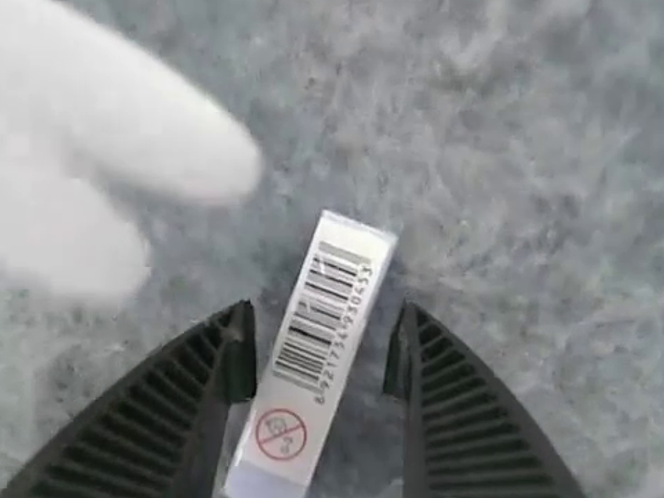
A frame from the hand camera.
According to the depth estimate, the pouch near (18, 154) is 14 centimeters from the camera.
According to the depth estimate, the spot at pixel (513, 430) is 10 centimeters from the camera.
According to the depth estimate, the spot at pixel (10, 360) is 14 centimeters from the camera.
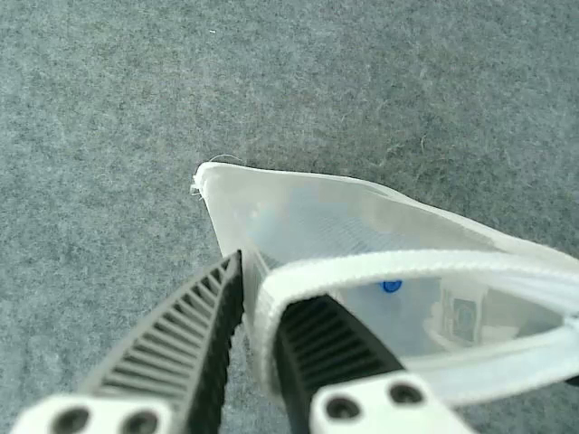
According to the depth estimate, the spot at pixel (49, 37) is 28 centimeters from the camera.
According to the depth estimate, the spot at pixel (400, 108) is 30 centimeters from the camera.
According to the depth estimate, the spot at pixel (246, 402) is 28 centimeters from the camera.
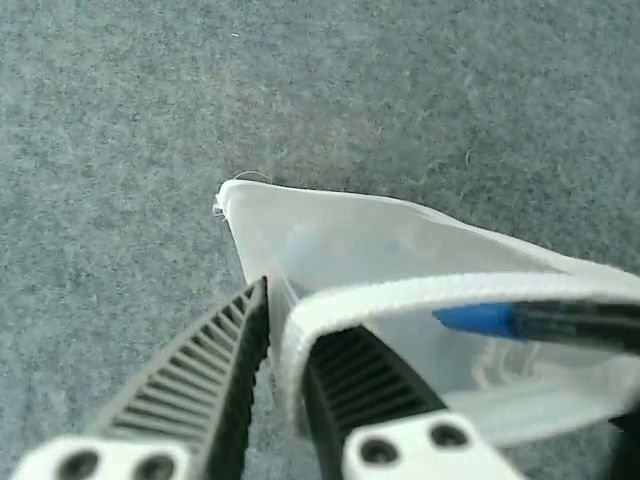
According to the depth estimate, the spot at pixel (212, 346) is 10 centimeters from the camera.
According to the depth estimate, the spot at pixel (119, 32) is 29 centimeters from the camera.
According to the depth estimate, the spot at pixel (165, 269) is 28 centimeters from the camera.
